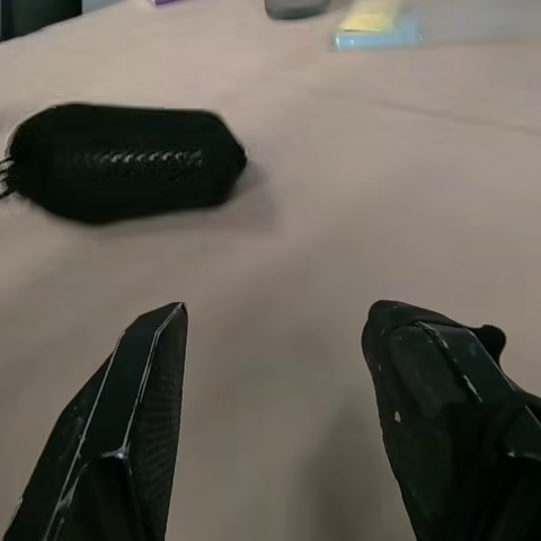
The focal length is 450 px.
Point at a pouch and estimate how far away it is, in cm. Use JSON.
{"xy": [125, 158], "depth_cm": 22.5}
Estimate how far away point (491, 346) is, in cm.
7.3
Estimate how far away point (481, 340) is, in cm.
7.2
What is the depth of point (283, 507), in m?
0.090
